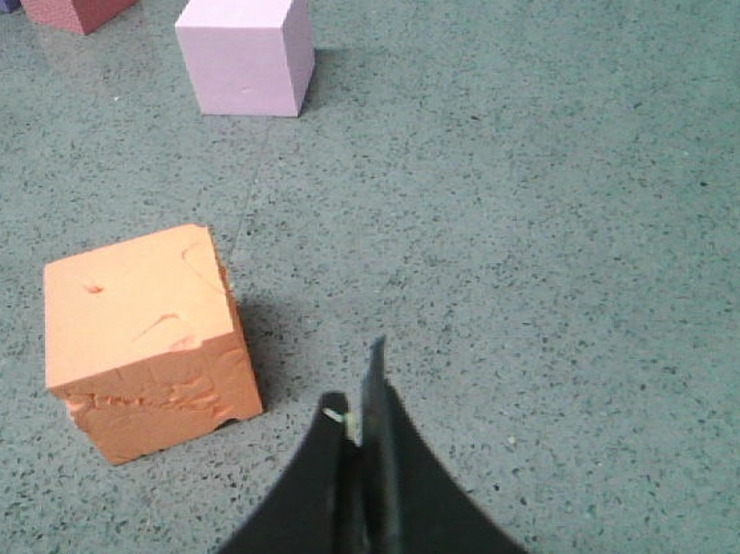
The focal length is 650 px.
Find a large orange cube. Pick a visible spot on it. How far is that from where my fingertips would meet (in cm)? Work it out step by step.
Where the fingertips would meet: pixel (364, 440), depth ≈ 11.7 cm
Large orange cube: pixel (149, 368), depth ≈ 22.5 cm
Ahead = object depth - fingertip depth = 22.5 - 11.7 = 10.8 cm
Right of the fingertips ≈ -7.1 cm
Down from the fingertips ≈ 0.5 cm
Total distance = sqrt(ahead^2 + right^2 + down^2) = sqrt(10.8^2 + (-7.1)^2 + 0.5^2) = 12.9 cm
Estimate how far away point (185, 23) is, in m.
0.37
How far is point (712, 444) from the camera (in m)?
0.25
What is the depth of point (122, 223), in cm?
35.4
